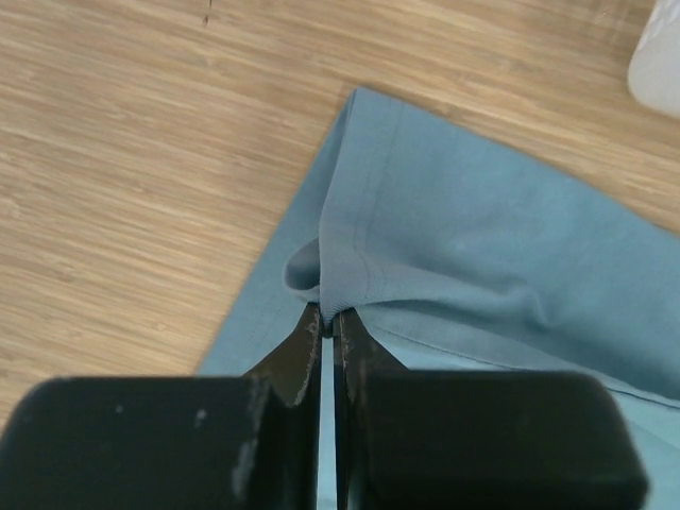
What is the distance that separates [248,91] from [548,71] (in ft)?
0.468

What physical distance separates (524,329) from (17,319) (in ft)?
0.937

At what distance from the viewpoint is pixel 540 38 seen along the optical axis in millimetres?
189

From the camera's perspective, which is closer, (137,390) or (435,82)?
(137,390)

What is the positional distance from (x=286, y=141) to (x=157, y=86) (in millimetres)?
70

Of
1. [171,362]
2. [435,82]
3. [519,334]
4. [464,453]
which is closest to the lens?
[464,453]

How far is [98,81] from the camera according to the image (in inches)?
8.22

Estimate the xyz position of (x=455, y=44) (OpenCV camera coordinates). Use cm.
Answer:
(5.3, -9.9, 19.2)

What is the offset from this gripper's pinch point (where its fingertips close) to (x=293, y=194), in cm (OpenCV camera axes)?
(-2.1, -5.0, 6.4)

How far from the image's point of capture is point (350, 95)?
0.200 metres

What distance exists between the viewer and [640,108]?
0.192m

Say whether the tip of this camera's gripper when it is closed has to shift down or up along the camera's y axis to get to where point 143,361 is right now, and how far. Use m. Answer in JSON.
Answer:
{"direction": "down", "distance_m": 0.042}

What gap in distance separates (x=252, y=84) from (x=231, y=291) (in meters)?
0.107

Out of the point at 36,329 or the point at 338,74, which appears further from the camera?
the point at 36,329

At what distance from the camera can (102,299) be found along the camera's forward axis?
0.234m

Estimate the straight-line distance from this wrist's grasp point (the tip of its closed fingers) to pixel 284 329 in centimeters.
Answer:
8.7

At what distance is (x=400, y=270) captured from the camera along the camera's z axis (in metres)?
0.210

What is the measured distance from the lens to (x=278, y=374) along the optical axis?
0.269 ft

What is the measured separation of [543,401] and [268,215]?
0.637 ft

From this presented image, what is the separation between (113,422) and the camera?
32 millimetres

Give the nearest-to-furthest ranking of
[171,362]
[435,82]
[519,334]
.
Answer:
1. [435,82]
2. [519,334]
3. [171,362]

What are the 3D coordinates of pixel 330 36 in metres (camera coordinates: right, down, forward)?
(-0.005, -0.104, 0.196)

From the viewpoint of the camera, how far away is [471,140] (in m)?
0.199

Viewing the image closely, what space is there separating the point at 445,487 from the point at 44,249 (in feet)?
0.873

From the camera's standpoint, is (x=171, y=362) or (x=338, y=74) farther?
(x=171, y=362)

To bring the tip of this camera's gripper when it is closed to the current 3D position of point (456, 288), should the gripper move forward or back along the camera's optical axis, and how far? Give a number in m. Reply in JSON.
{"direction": "forward", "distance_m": 0.059}

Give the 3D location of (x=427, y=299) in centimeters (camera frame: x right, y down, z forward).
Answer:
(4.3, 2.1, 20.7)
